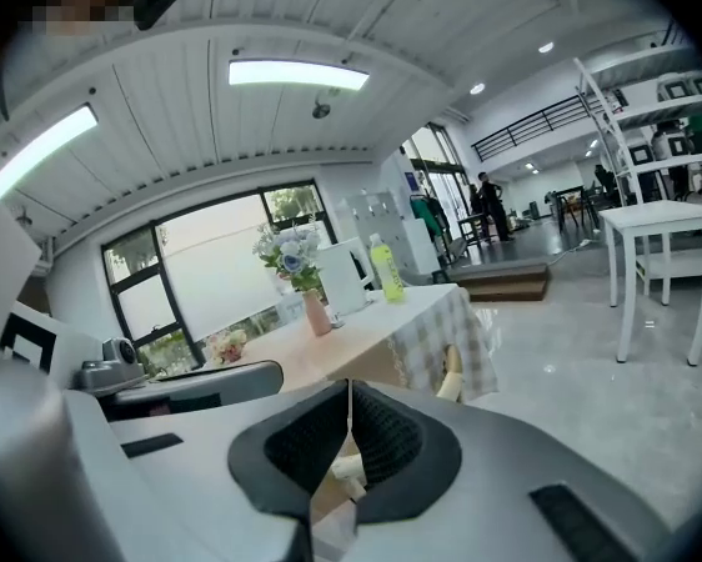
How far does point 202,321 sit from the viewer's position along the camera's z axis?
6.946 ft

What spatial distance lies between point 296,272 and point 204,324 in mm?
2587

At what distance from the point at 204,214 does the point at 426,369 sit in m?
3.142

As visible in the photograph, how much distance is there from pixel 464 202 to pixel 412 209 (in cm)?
166.1

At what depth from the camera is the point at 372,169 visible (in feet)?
10.902

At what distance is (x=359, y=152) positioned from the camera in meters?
3.087

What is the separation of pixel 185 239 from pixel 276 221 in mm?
1336

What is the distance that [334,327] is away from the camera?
0.520 meters

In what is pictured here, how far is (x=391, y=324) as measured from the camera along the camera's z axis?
406 mm

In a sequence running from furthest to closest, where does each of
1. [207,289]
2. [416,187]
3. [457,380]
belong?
[416,187] > [207,289] > [457,380]

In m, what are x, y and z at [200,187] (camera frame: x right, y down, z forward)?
(-2.026, -1.283, 2.023)

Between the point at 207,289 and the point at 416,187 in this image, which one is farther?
the point at 416,187

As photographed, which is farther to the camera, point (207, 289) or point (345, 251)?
point (207, 289)

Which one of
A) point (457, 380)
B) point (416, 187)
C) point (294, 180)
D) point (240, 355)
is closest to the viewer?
point (457, 380)

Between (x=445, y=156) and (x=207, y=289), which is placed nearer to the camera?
(x=207, y=289)

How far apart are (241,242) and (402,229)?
7.983ft

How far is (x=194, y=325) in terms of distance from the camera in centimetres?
205.6

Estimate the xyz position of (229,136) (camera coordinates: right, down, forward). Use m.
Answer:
(-1.419, -1.709, 1.691)

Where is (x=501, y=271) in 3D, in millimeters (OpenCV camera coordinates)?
(1928, -142, 2038)

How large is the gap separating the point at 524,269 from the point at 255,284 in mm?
3519

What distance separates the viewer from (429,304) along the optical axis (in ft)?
1.434

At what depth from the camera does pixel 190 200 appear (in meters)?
2.051

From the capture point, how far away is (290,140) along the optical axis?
2256 mm
